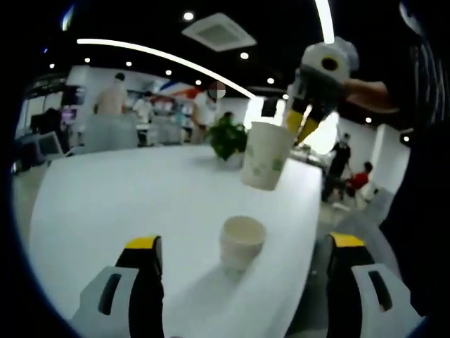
**Question:** Considering the gripper fingers open to 120 millimeters, is the white paper cup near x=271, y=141 too wide to fit between them? True or false?
**Answer:** False.

**Question:** relative to the camera, is the plant farther or closer than the white paper cup?
**Answer:** Farther.

